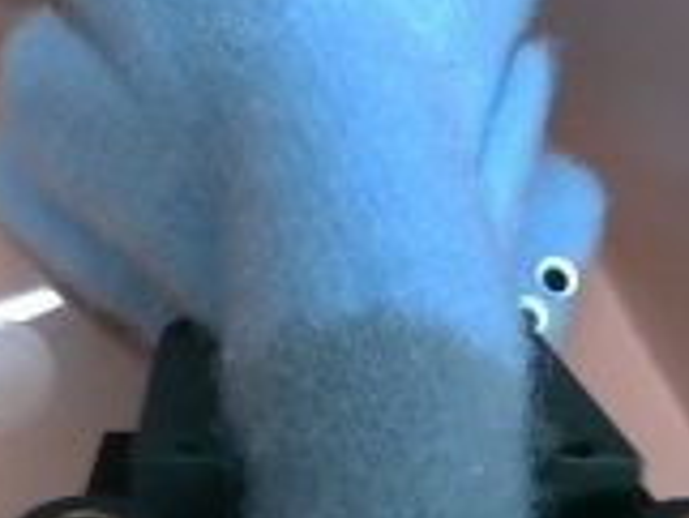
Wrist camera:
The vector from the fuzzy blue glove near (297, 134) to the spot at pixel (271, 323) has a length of 2cm.
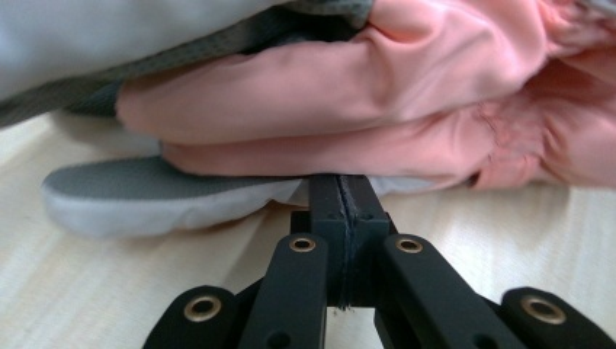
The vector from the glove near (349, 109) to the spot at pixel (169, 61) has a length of 5cm.
